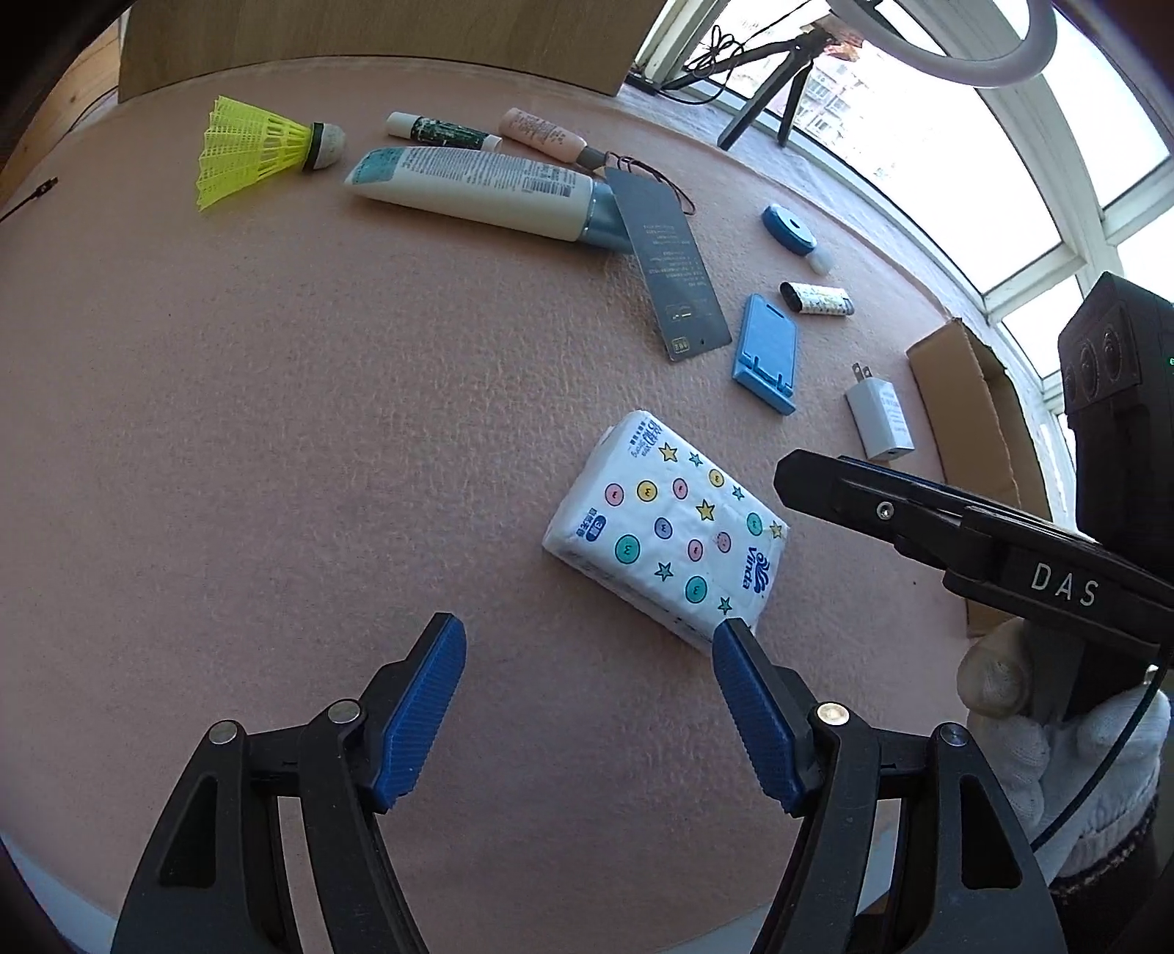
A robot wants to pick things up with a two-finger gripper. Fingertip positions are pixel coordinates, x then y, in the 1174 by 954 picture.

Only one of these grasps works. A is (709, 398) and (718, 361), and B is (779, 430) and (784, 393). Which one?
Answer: B

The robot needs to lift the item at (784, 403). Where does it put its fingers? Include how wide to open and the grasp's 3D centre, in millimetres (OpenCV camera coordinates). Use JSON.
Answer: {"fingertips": [[754, 412], [765, 377]], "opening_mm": 27, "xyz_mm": [84, -52, 207]}

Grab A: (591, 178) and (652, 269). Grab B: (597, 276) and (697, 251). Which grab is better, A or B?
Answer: B

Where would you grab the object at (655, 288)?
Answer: [[571, 253], [713, 263]]

